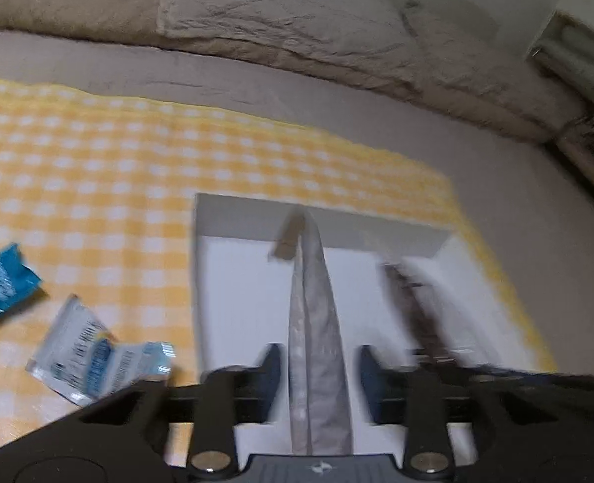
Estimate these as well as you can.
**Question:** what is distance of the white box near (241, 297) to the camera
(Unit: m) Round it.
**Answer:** 0.32 meters.

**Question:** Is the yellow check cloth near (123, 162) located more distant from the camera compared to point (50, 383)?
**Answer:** Yes

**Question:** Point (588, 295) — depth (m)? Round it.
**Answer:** 0.58 meters, roughly.

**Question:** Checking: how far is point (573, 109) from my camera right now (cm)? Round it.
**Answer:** It's roughly 122 centimeters from the lens.

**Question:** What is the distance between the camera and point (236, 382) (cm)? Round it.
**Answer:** Close to 10 centimeters.

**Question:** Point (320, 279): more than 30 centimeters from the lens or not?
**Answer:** No

